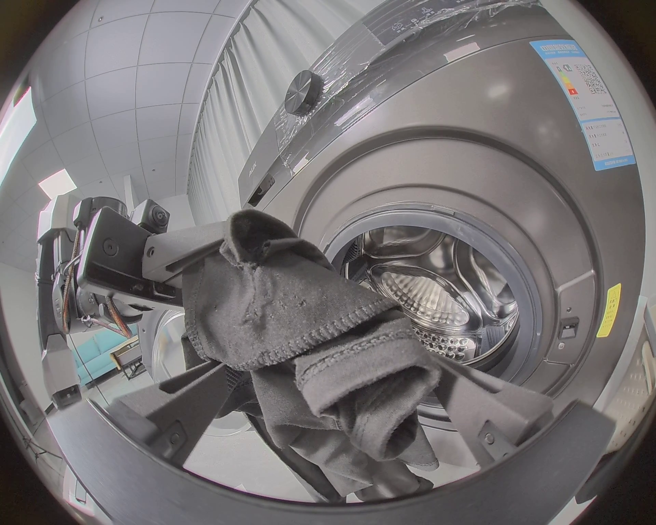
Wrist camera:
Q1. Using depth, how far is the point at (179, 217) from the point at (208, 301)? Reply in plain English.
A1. approx 187.4 in

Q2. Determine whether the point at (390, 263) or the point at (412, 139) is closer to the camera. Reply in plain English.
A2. I'd say the point at (412, 139).

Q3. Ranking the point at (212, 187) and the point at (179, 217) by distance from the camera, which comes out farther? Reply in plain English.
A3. The point at (179, 217) is further away.

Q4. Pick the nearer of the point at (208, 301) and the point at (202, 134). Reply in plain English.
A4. Pretty sure it's the point at (208, 301).

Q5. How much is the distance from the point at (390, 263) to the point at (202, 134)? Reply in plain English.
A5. They're about 116.0 in apart.

